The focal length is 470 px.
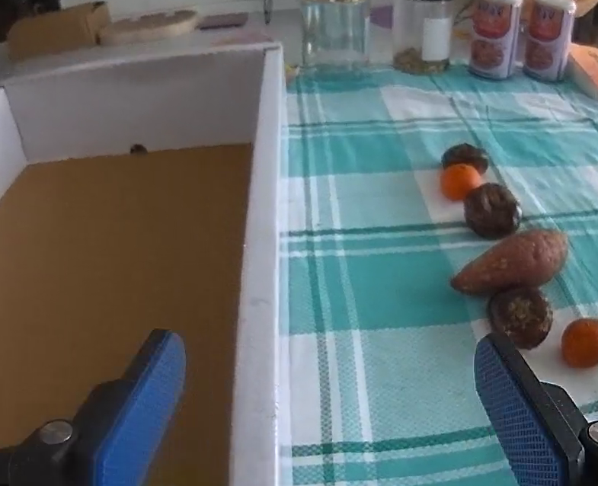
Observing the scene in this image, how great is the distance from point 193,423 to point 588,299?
0.913 feet

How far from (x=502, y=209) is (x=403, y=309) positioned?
0.117 m

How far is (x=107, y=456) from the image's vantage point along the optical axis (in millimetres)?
74

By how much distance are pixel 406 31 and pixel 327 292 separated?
0.423 meters

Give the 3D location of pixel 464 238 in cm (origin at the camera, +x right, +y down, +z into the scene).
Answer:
(12.9, -0.3, 35.2)

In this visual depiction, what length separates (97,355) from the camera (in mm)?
279

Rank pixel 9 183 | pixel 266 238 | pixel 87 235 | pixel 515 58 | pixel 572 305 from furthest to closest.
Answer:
pixel 515 58 → pixel 9 183 → pixel 87 235 → pixel 572 305 → pixel 266 238

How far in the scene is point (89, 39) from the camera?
2.377 meters

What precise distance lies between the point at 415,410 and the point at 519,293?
10.1cm

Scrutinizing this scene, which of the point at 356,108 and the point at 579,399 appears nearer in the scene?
the point at 579,399

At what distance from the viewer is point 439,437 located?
23.6 cm

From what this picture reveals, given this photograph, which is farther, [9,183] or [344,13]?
[344,13]

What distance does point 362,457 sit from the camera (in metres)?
0.232

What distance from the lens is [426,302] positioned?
30.8cm

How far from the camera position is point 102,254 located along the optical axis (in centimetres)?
34.9

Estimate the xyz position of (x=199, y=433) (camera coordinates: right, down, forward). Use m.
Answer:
(-0.055, 0.105, 0.239)

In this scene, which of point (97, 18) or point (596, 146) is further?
point (97, 18)

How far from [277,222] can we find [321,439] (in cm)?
12.1

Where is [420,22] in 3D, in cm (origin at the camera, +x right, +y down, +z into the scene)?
(15.8, -28.8, 55.4)

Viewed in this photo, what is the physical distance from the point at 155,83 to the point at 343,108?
0.216m

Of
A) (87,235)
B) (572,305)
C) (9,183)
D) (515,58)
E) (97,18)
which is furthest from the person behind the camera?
(97,18)

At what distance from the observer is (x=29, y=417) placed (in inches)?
9.52

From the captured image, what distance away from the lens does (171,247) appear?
1.153ft
